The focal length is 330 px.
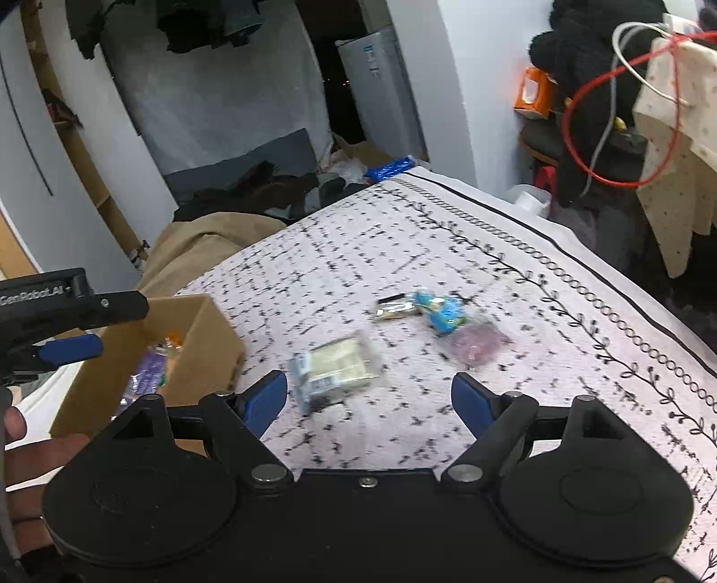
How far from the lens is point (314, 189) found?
1421 millimetres

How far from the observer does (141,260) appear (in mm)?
1601

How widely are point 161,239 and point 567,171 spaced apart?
3.949ft

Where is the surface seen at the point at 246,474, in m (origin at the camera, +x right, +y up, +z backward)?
(-0.023, -0.034, -0.053)

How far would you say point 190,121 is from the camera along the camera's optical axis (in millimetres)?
1479

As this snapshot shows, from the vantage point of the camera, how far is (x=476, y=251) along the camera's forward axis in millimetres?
362

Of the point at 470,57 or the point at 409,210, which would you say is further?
the point at 470,57

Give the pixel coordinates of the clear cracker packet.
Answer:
(336, 366)

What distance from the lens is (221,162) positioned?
5.543 feet

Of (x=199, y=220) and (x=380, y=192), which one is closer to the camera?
(x=380, y=192)

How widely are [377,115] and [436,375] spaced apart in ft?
4.622

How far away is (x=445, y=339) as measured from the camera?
0.923 ft

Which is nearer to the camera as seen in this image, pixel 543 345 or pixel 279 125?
pixel 543 345

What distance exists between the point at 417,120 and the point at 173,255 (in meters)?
1.057

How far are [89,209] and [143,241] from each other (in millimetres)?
535

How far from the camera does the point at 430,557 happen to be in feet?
0.120

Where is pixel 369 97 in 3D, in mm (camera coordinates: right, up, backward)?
(4, 889, -1330)

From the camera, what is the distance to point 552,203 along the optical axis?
0.683m
